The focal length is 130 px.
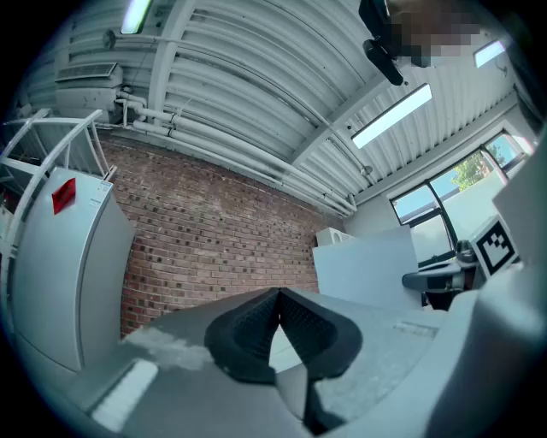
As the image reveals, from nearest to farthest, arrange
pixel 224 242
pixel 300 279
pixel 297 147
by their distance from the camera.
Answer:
pixel 224 242
pixel 300 279
pixel 297 147

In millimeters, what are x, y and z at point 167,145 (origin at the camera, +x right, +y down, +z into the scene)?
(-1303, -920, 1135)

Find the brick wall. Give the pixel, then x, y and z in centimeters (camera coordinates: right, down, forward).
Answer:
(214, 231), at (-58.5, 9.2, 115.0)

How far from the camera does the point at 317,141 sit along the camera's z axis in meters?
1.384

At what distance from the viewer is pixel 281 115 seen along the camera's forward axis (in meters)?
1.278

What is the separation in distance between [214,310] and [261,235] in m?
1.378

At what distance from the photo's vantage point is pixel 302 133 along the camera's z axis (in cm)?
148.2

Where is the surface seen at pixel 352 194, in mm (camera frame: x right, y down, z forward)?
(1691, -606, 2608)

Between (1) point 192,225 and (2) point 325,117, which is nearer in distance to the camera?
(1) point 192,225

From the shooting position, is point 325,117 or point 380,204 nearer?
point 325,117

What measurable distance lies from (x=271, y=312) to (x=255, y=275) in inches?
47.92

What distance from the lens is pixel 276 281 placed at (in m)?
1.298

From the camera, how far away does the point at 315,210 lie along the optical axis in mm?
2336

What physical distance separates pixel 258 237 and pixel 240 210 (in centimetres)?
35.8

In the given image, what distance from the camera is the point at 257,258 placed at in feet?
4.237

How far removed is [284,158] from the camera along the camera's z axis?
1.825m

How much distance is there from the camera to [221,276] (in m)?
1.022

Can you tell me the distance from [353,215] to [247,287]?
2619 mm
